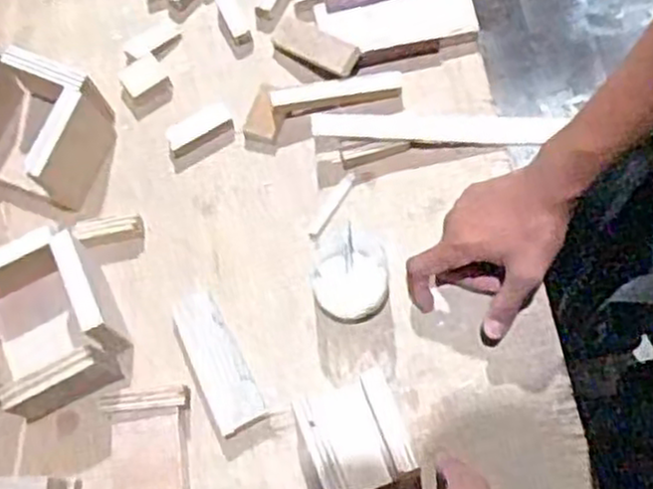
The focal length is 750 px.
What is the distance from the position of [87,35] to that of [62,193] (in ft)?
0.556

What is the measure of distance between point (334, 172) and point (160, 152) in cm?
16.4

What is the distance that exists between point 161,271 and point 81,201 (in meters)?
0.111

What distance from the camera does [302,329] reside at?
0.630 metres

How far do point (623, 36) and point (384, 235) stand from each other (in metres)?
1.150

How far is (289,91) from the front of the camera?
685mm

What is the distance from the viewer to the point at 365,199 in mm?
676

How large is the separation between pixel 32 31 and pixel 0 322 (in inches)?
11.81

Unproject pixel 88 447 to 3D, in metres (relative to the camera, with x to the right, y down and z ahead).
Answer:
(-0.193, 0.165, 0.602)

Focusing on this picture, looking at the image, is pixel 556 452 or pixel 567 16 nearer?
pixel 556 452

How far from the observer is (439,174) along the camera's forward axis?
0.683 metres

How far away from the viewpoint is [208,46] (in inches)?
29.11

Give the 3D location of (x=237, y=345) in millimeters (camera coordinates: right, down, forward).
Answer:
(-74, 84, 620)

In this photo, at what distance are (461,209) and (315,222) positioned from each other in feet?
0.455

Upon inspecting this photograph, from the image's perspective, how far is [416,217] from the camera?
0.664 meters

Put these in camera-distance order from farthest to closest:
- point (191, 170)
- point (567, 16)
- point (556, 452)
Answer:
1. point (567, 16)
2. point (191, 170)
3. point (556, 452)

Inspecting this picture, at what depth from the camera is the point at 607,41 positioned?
1.564 metres

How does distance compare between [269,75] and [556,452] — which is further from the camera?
[269,75]

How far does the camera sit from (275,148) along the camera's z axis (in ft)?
2.295

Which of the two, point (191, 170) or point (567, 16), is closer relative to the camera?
point (191, 170)

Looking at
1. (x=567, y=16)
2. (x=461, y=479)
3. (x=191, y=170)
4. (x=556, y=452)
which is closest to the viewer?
(x=461, y=479)

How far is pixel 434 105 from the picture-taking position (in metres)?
0.694

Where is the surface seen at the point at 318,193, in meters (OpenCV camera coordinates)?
(-0.008, -0.047, 0.683)
